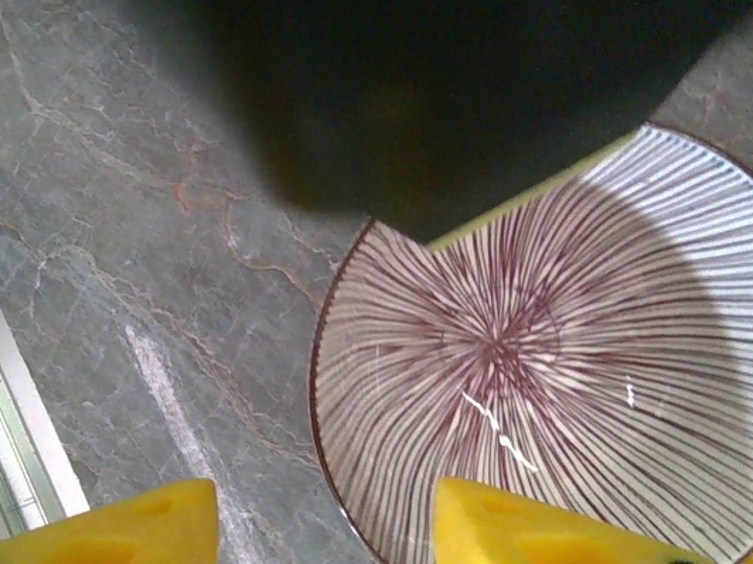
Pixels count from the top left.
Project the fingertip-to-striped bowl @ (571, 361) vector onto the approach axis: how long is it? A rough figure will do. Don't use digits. Six centimetres
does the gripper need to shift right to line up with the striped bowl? Yes
